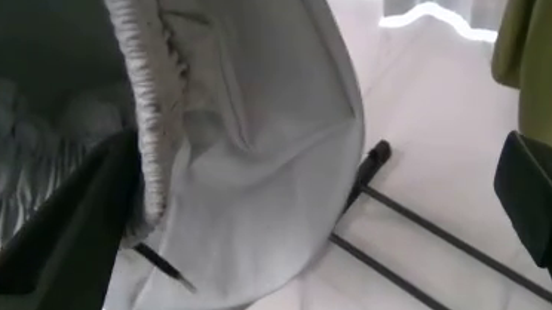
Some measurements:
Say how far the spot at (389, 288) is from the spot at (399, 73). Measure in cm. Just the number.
60.3
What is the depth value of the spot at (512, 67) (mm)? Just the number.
654
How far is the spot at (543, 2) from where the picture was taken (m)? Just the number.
0.490
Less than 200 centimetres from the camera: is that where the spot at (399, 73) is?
yes
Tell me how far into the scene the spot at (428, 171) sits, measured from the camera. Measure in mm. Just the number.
1156
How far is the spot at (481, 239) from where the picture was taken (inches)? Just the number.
40.9
